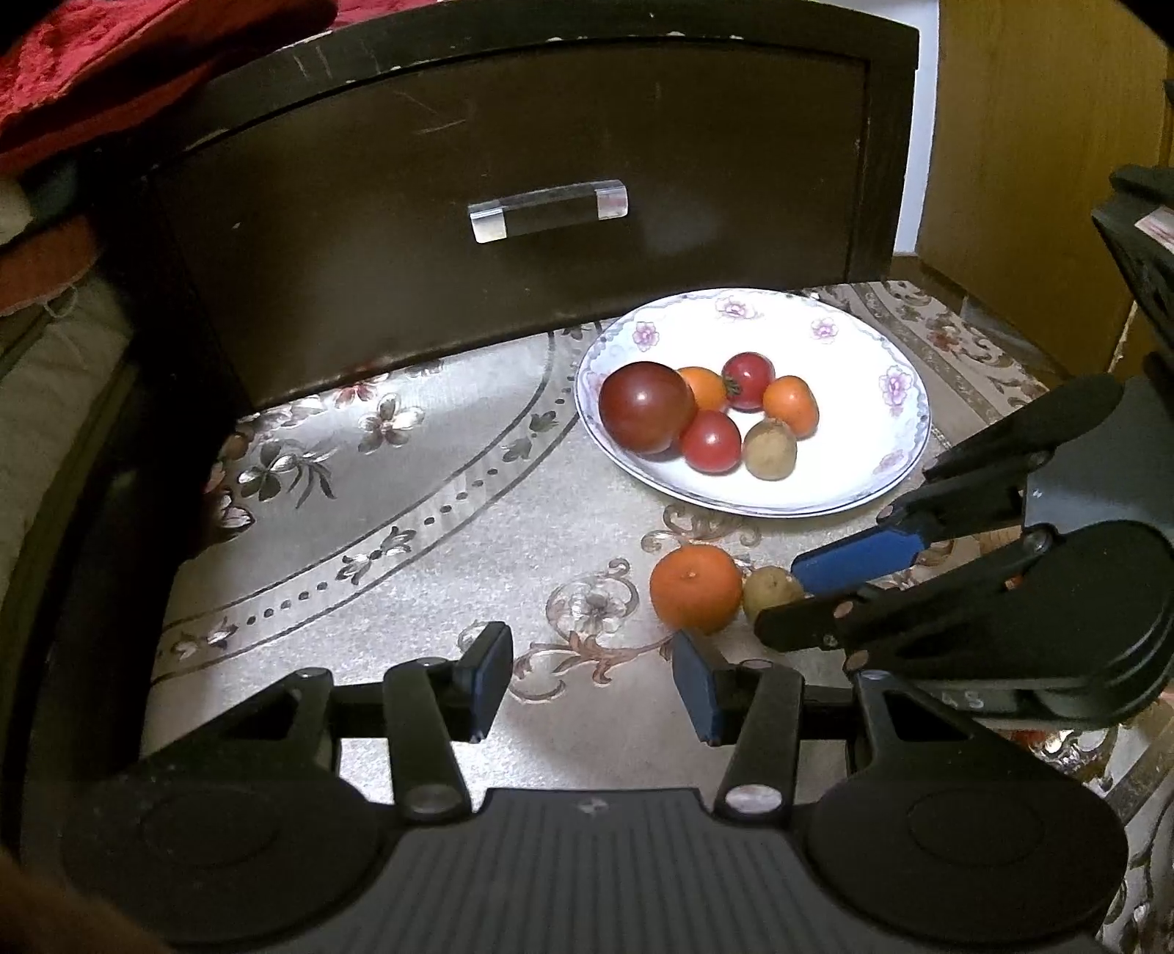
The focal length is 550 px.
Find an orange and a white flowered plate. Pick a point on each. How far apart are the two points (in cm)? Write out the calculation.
Orange: pixel (695, 584), depth ~ 19.4 cm
White flowered plate: pixel (874, 409), depth ~ 26.1 cm
Difference across the image ~ 13.9 cm
Depth difference = 26.1 - 19.4 = 6.7 cm
Straight-line distance = sqrt(difference across the image**2 + depth difference**2) = sqrt(13.9**2 + 6.7**2) = 15.4 cm
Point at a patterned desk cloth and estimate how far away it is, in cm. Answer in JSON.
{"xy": [397, 511], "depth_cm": 26.3}
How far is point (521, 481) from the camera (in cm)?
27.0
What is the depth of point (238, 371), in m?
0.299
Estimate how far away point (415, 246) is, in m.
0.281
